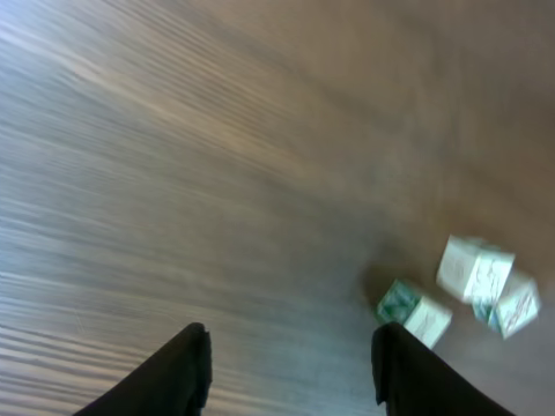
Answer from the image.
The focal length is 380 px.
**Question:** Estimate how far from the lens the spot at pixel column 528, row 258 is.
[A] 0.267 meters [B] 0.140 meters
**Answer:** [A] 0.267 meters

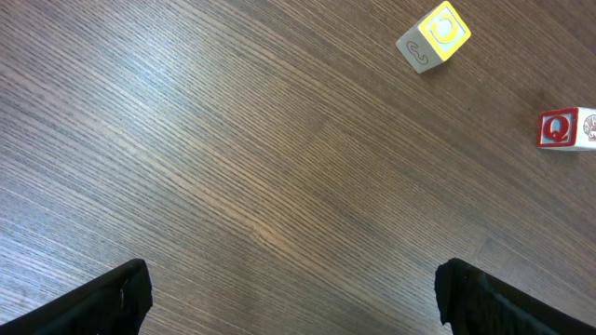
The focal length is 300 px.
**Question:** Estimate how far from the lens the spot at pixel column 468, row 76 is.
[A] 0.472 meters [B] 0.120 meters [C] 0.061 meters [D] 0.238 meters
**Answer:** [D] 0.238 meters

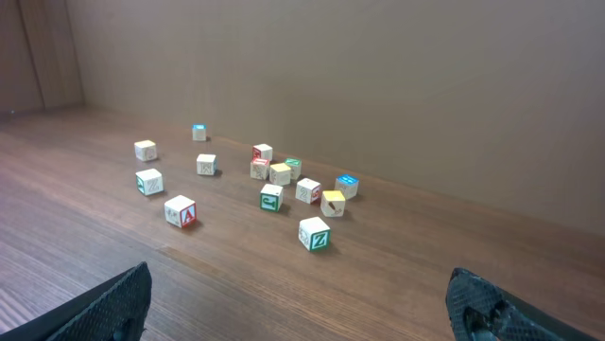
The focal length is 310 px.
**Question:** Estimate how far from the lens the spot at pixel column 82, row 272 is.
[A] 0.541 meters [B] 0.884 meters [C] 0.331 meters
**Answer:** [C] 0.331 meters

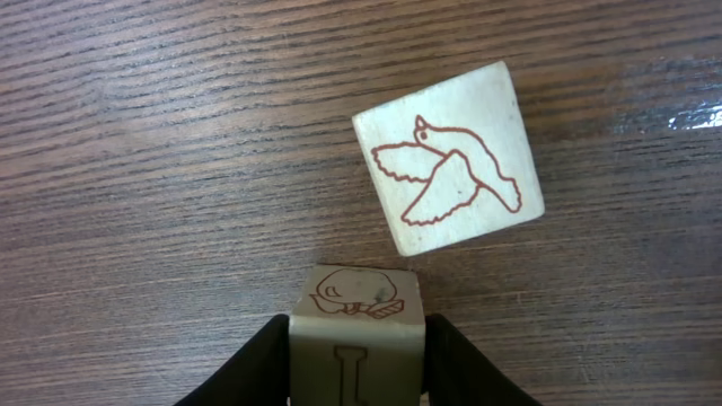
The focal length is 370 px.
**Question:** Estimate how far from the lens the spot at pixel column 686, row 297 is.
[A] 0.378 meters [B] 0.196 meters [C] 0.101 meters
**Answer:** [C] 0.101 meters

